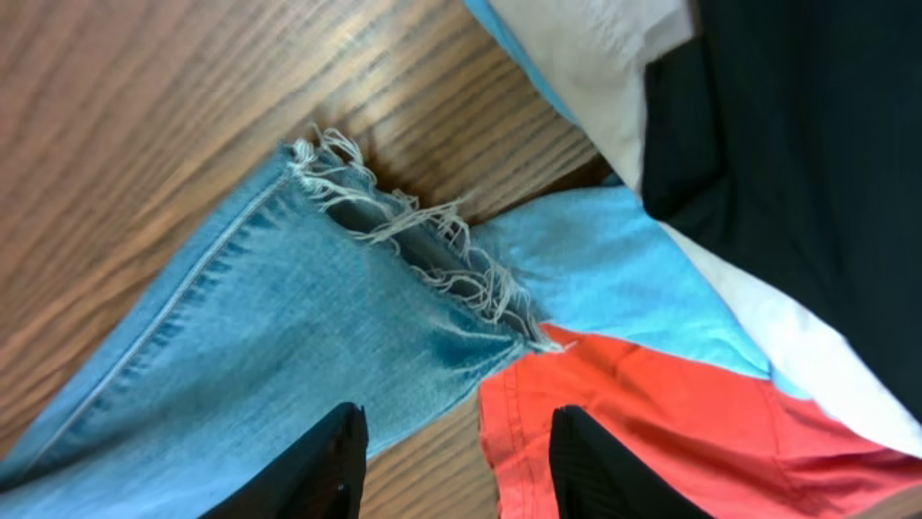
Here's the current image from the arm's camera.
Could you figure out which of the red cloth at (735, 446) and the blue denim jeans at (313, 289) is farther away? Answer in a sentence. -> In terms of distance to the camera, between the red cloth at (735, 446) and the blue denim jeans at (313, 289) the larger belongs to the red cloth.
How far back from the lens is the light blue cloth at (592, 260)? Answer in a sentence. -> The estimated depth of the light blue cloth at (592, 260) from the camera is 7.5 inches.
